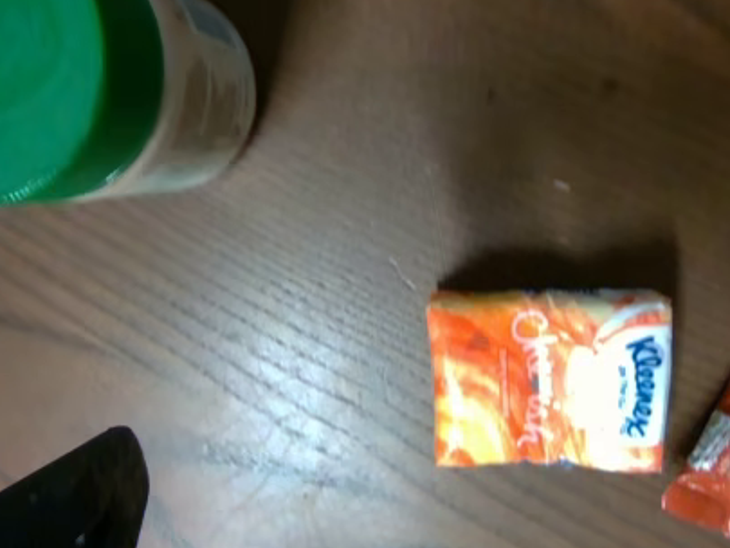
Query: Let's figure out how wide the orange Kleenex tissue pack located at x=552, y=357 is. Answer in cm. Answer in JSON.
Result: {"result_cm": 6.8}
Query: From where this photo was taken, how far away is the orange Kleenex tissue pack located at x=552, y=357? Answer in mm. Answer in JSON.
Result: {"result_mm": 171}
